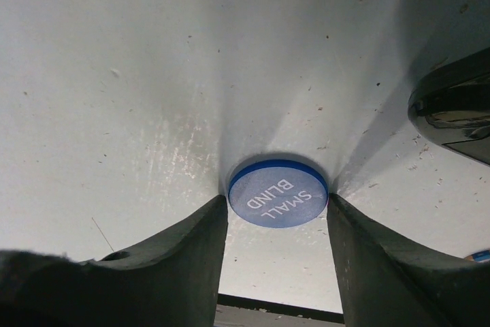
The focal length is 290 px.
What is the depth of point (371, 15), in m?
0.087
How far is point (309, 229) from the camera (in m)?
0.170
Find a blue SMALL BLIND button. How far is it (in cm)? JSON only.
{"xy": [278, 187], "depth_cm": 13.6}
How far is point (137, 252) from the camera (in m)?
0.074
